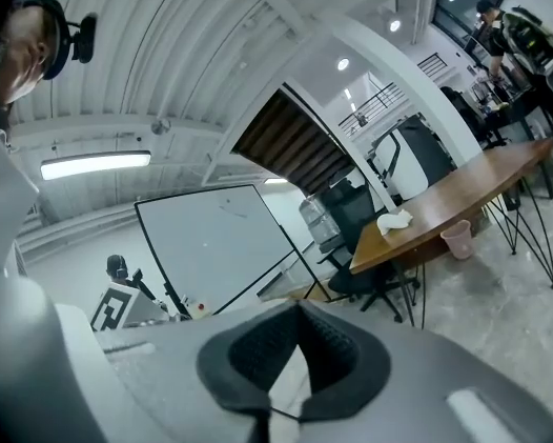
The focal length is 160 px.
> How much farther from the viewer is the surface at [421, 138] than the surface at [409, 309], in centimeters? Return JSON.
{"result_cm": 60}
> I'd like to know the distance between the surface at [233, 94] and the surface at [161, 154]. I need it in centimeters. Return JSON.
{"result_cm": 134}
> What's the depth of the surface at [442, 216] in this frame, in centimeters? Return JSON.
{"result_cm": 39}
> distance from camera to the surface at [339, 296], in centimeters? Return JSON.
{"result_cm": 171}
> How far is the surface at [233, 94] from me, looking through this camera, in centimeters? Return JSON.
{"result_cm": 185}
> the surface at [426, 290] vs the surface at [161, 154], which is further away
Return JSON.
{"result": "surface at [161, 154]"}
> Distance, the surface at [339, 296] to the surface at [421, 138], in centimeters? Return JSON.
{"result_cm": 210}
